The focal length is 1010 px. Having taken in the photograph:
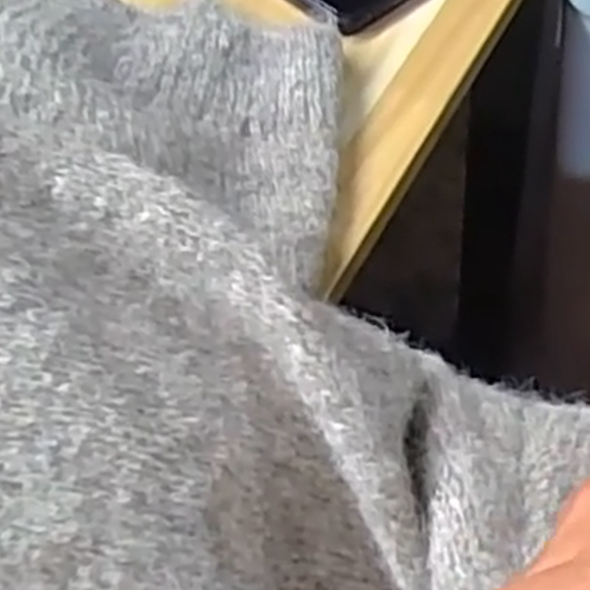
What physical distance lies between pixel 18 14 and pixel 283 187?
122 mm

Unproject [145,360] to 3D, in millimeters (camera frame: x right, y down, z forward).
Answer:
(-45, 19, 326)

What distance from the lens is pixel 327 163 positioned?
41.3 centimetres

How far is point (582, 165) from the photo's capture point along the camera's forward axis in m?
0.624

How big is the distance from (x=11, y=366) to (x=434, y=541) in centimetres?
13.9

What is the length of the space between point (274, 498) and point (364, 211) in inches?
4.94

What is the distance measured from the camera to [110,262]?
1.122 feet

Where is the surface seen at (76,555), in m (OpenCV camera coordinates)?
(-0.059, 0.071, 0.298)

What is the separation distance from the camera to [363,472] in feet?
1.065

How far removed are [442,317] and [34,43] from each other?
36.48 inches

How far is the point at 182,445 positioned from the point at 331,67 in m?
0.191

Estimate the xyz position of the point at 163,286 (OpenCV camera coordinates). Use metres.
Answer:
(-0.042, -0.004, 0.342)

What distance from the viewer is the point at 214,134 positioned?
0.417 m

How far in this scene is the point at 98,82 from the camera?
15.47 inches

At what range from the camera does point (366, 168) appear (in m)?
0.428

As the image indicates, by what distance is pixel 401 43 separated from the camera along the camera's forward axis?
481 mm

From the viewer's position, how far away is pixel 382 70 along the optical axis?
47.1 cm
